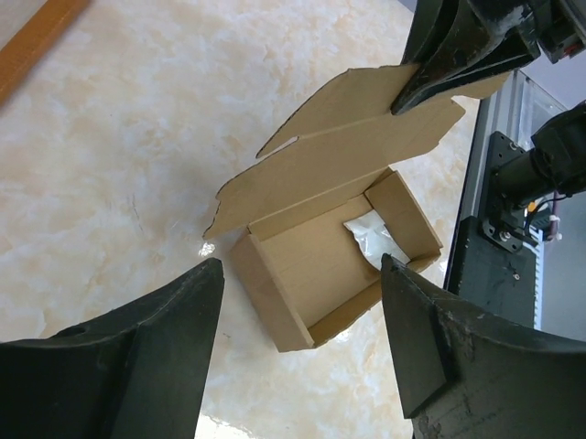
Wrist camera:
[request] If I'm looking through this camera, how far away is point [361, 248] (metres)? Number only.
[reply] 0.358
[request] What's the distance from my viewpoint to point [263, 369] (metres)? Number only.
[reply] 0.288
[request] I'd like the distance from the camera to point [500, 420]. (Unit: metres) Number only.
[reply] 0.063
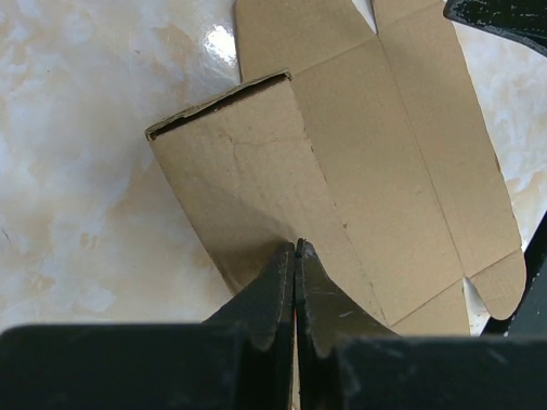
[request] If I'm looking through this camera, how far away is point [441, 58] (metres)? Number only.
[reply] 0.258
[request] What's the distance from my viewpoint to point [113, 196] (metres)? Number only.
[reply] 0.213
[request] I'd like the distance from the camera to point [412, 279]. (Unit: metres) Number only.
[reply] 0.275
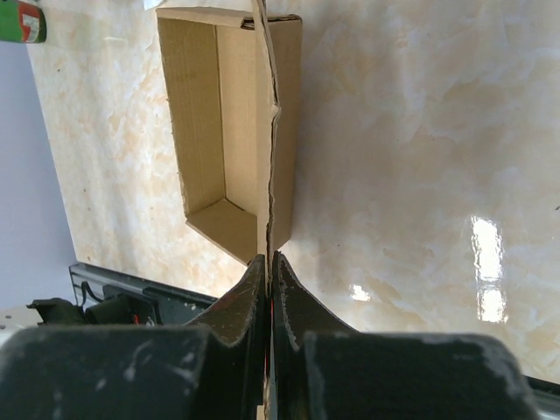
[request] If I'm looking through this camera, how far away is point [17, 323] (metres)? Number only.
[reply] 0.439
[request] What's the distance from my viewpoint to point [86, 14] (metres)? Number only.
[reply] 0.489
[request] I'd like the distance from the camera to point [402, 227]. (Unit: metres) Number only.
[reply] 0.241
